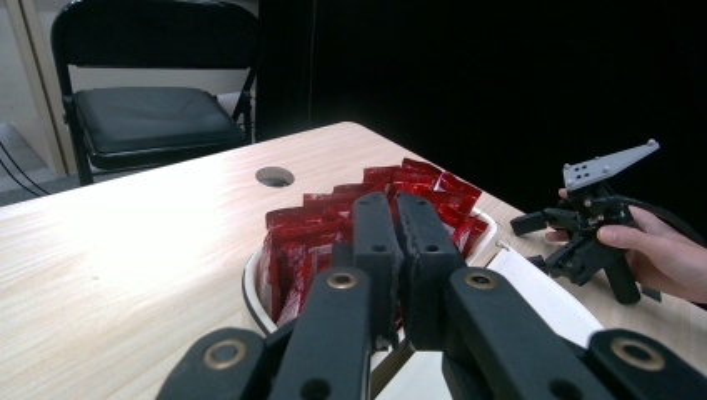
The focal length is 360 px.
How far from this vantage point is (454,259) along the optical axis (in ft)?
0.259

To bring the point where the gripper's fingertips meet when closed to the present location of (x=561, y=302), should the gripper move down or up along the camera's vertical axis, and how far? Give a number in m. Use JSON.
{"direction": "down", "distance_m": 0.053}

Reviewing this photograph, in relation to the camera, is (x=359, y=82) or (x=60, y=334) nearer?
(x=60, y=334)

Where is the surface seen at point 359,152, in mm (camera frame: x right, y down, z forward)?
(8, -76, 580)

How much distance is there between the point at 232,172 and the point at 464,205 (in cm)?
33.1

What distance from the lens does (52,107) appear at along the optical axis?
1.181 meters

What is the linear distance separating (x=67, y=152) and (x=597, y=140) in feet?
5.697

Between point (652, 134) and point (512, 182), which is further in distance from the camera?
point (512, 182)

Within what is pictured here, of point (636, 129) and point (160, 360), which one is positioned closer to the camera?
point (160, 360)

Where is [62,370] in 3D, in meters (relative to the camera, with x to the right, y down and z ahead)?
(-0.187, 0.110, 0.231)

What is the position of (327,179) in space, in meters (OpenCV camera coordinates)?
(-0.036, -0.029, 0.492)

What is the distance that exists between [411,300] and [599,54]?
115.4 centimetres

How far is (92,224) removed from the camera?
33.6cm

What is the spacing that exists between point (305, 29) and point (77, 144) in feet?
2.932

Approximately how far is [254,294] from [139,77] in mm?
1508

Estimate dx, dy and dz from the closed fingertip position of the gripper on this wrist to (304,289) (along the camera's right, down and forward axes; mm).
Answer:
(-29, 28, 30)

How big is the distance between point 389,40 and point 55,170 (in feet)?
4.256

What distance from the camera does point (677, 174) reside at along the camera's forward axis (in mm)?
927

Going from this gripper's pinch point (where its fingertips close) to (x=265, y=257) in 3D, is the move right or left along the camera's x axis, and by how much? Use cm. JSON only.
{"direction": "left", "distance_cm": 4.6}

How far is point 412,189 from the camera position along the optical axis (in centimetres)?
20.8

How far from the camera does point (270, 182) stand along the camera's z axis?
456mm

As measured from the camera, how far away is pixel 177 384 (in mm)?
50

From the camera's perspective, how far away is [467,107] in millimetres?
1221

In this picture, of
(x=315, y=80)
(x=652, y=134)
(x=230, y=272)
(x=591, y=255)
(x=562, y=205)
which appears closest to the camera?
(x=230, y=272)

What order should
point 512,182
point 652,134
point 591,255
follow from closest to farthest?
point 591,255
point 652,134
point 512,182

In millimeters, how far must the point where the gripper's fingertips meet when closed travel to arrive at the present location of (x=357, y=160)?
445

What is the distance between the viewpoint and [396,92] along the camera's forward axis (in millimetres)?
1374
